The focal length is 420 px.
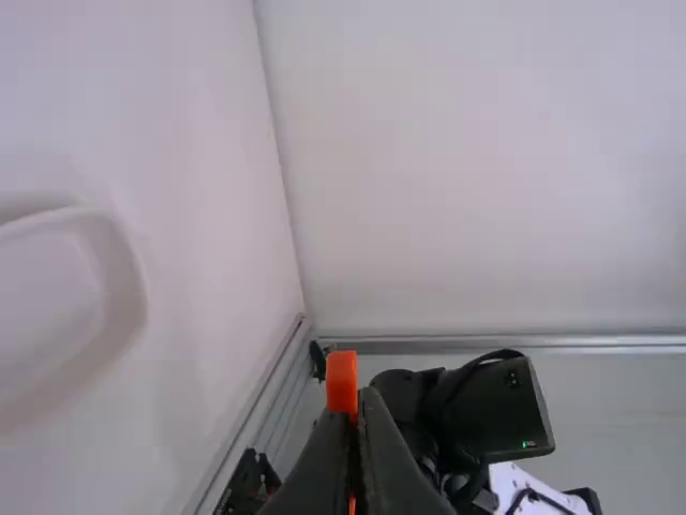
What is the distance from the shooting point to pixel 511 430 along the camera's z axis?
9.83 inches

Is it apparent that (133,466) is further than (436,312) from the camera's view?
No

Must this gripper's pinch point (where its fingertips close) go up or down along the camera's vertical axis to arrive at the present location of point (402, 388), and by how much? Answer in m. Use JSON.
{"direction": "down", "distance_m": 0.056}

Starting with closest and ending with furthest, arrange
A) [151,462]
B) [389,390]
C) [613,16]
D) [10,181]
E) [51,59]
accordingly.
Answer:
1. [389,390]
2. [10,181]
3. [51,59]
4. [151,462]
5. [613,16]

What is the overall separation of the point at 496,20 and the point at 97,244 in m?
0.775

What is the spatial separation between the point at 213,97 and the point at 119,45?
8.08 inches

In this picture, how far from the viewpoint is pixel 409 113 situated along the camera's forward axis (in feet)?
2.824

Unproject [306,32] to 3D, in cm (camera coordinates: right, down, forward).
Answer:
(-9.4, -46.3, 84.1)

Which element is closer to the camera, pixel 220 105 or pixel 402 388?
pixel 402 388

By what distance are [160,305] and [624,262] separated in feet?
2.988

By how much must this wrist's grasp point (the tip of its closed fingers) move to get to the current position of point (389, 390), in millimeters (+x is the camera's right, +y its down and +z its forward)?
(26, 56, 202)

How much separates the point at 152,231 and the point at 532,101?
2.385ft

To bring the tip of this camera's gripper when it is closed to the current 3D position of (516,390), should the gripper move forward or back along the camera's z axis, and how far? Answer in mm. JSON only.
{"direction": "forward", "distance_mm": 157}

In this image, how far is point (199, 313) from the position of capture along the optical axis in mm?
585

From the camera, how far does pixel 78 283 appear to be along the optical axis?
1.253 feet

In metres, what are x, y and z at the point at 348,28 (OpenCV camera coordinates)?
(-0.007, -0.463, 0.825)

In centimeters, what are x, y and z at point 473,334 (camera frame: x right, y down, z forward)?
(28.8, 17.3, 99.6)

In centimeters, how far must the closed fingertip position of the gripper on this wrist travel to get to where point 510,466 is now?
35.3

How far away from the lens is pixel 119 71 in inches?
17.82

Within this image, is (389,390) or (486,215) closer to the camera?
(389,390)

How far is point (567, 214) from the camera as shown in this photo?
2.886 ft

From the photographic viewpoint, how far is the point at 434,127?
2.828 ft

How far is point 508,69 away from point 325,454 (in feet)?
2.934

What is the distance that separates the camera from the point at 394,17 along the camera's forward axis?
804 millimetres

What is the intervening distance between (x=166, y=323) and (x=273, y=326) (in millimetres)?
352

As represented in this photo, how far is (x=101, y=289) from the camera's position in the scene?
40.4 cm

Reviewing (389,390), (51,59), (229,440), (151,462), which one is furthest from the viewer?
(229,440)
